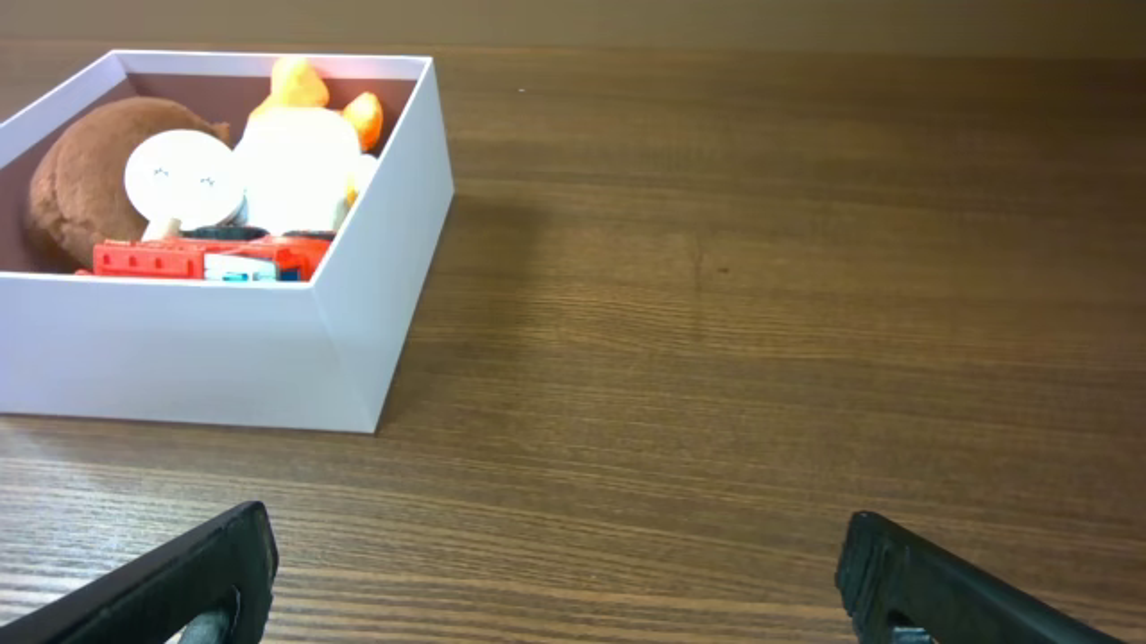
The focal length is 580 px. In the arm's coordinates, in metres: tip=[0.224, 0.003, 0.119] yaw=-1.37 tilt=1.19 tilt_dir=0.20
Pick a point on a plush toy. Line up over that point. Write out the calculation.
Plush toy: at (81, 213)
Spot straight below the gripper: below the picture
Offset right in the picture ≈ -0.225 m
Offset up in the picture ≈ 0.176 m
Picture right, in the arm's axes = (cos(yaw), sin(yaw)) = (cos(-1.37), sin(-1.37)) = (0.199, -0.980)
Picture up, in the arm's axes = (-sin(yaw), cos(yaw)) = (0.980, 0.199)
Move = offset right × picture right + offset up × picture up = -0.225 × (0.199, -0.980) + 0.176 × (0.980, 0.199) = (0.128, 0.256) m
Goal = tip + move = (0.224, 0.003) + (0.128, 0.256) = (0.352, 0.259) m
Distance to move = √(0.128² + 0.256²) = 0.286 m
Already lined up (within 0.02 m)? 0.286 ≥ 0.02, so no
